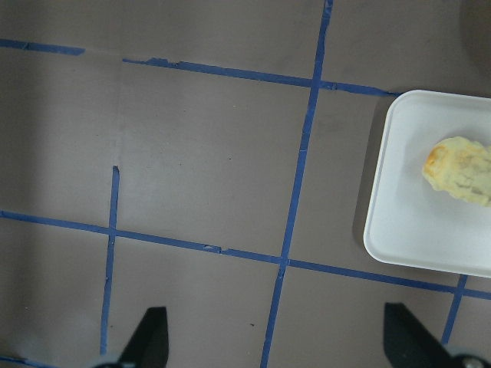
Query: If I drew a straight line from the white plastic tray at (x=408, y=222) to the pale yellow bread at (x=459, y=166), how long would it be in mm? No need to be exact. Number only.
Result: 96
